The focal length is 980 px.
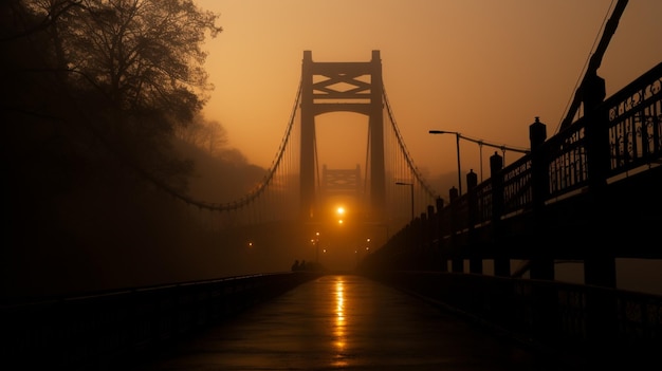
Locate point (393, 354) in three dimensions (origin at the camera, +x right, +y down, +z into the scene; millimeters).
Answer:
(730, 1963, 11414)

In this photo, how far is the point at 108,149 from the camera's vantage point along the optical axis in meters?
40.5

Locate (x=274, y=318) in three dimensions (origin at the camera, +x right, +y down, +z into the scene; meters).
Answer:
(-1.09, 2.56, 18.94)

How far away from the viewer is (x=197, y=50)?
47.8 metres

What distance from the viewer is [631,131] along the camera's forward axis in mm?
10609

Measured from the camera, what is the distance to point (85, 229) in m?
42.8

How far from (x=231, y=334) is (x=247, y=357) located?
371 centimetres

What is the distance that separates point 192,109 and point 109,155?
5184 mm

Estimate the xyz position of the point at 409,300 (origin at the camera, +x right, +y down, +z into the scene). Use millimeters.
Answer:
(2175, 3182, 27156)

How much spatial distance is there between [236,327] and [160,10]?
32.5m

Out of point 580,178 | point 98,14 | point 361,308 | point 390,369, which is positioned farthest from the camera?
point 98,14

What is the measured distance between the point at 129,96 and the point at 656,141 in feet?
122

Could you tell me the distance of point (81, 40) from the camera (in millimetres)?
42344

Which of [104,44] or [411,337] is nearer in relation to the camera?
[411,337]

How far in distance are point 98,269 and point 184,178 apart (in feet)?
32.5

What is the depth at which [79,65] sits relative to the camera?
4425 cm

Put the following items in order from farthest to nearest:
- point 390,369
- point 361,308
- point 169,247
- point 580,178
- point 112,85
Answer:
point 169,247 > point 112,85 > point 361,308 > point 580,178 > point 390,369

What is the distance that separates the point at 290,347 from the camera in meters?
12.4

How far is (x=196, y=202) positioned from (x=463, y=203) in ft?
147

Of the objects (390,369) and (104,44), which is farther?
(104,44)

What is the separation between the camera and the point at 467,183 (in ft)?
86.4

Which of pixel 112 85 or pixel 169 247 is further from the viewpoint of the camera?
pixel 169 247

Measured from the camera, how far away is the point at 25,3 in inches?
1454
